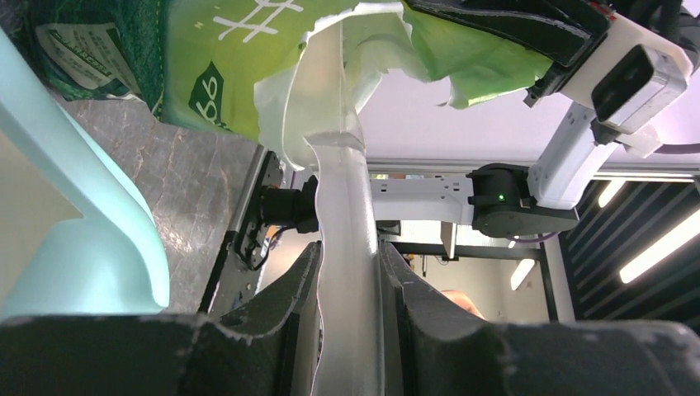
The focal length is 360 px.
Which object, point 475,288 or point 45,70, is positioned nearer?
point 45,70

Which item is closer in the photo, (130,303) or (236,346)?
(236,346)

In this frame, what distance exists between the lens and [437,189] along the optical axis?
1.691ft

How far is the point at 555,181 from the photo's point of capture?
1.453 feet

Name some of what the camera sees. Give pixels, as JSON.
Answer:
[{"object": "green bag", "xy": [239, 77]}, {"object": "clear plastic scoop", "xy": [344, 230]}]

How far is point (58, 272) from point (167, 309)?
24.2 cm

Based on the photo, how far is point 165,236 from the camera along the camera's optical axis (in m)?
0.377

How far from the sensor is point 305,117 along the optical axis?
142 mm

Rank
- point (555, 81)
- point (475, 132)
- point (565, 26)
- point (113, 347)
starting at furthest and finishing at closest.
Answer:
point (475, 132)
point (555, 81)
point (565, 26)
point (113, 347)

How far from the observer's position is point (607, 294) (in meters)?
3.121

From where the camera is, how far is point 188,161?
0.411 meters

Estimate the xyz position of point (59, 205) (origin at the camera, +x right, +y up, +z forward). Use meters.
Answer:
(-0.134, -0.003, 0.160)

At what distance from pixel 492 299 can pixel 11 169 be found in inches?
170.12

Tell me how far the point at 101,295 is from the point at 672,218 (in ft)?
10.819

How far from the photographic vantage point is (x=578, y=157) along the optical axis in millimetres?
412

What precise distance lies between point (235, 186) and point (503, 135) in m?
0.619

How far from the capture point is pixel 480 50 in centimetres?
24.4

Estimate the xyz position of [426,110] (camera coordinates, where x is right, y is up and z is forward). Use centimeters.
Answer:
(15.8, 19.9, 79.7)
